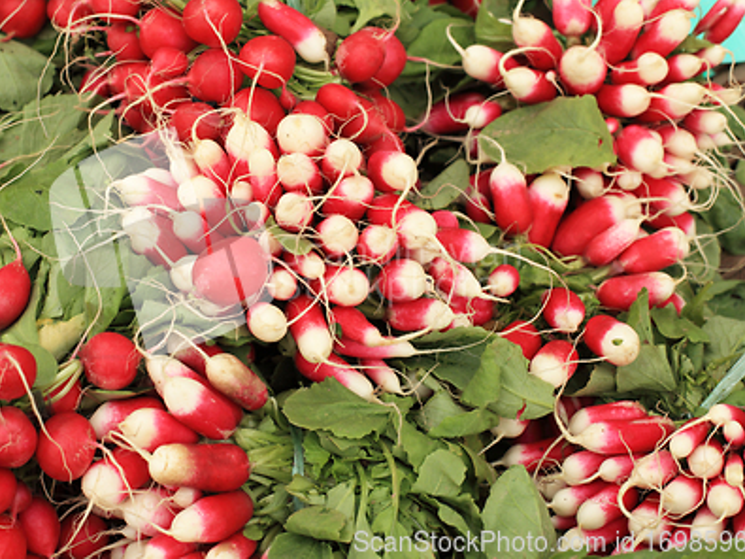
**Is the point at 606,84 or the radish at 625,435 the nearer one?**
the radish at 625,435

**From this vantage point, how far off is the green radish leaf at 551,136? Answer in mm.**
Roughly 381 millimetres.

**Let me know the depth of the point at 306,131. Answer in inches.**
Looks like 13.6 inches.

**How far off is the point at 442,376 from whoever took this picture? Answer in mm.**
It's roughly 350 millimetres from the lens.

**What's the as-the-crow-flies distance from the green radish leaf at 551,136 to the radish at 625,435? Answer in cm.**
Roughly 14.8 centimetres.

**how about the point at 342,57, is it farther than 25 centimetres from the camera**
yep

